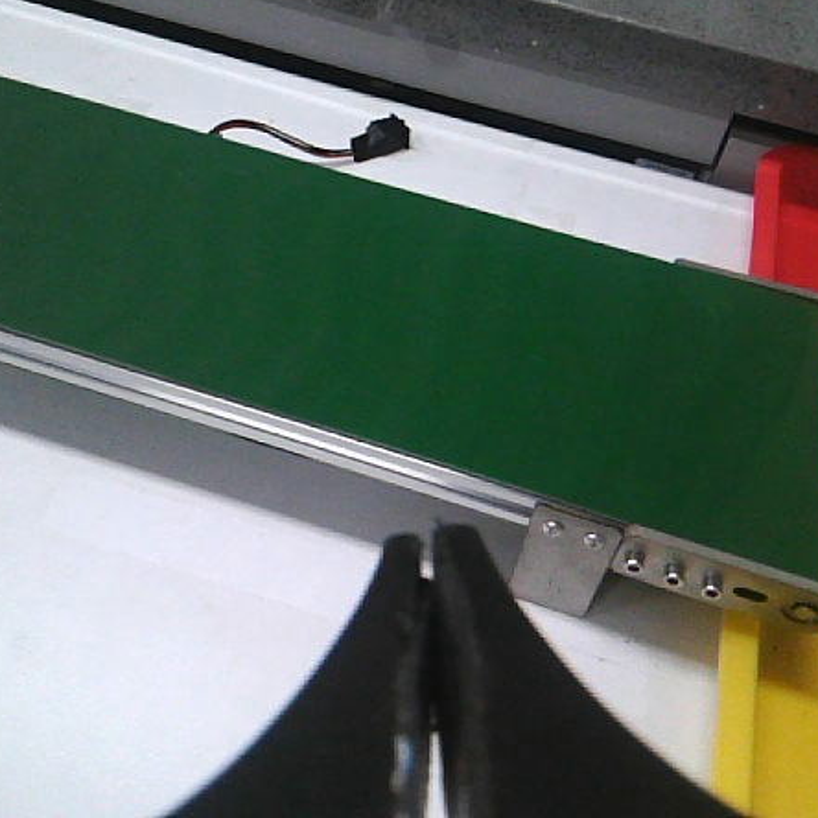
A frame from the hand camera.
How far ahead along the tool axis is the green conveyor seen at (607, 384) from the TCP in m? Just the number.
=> 0.250
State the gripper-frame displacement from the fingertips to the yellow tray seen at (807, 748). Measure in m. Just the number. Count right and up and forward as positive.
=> (+0.143, -0.194, +0.180)
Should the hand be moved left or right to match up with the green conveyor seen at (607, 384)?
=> right
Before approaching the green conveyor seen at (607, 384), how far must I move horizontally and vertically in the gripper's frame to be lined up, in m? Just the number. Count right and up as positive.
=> (+0.071, -0.072)
